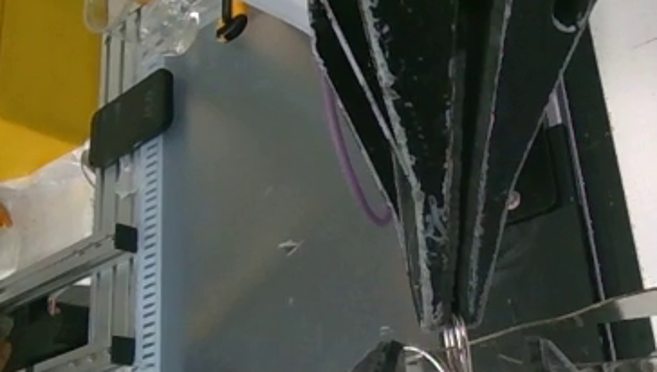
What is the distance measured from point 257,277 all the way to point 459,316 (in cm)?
57.6

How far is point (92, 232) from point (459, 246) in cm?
84.7

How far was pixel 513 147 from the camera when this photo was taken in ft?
0.508

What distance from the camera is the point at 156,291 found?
0.839 metres

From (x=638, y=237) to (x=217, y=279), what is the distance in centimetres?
42.6

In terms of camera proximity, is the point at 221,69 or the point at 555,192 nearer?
the point at 555,192

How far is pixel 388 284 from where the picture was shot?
0.628 metres

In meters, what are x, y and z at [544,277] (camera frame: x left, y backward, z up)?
(-0.153, -0.533, -0.064)

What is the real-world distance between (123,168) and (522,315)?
558mm

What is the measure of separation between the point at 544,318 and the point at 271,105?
380 millimetres

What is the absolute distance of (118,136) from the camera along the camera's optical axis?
95.8 cm

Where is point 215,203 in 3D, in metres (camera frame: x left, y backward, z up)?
(0.108, -0.814, -0.019)

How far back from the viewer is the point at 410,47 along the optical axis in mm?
142

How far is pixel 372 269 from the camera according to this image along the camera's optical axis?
0.645 metres

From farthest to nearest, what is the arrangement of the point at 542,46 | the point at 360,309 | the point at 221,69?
the point at 221,69
the point at 360,309
the point at 542,46

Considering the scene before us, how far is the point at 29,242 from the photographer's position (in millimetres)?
2661

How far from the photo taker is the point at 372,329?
0.626m

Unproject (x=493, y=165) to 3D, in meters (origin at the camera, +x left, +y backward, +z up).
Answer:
(-0.034, -0.156, 0.004)

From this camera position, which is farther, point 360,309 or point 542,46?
point 360,309

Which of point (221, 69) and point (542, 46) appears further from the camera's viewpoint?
point (221, 69)

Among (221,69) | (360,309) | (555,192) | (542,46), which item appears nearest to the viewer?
(542,46)

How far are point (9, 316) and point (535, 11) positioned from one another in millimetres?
996

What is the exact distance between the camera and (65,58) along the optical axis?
2.590 meters
